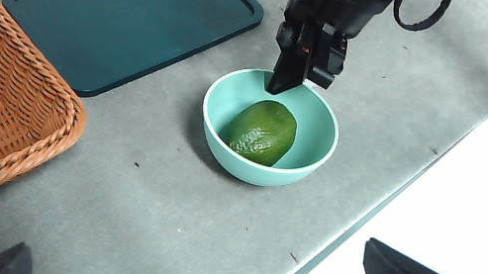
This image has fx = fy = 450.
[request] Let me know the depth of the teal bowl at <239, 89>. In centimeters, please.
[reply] Estimated at 42.2 cm.
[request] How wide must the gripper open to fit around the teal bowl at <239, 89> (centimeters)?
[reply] Close to 11.9 cm.
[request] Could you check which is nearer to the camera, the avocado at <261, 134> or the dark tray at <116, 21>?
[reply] Looks like the avocado.
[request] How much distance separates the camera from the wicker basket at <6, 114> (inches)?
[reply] 15.5 in from the camera.
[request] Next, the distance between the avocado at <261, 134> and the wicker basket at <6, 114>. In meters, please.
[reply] Around 0.223 m, point to point.
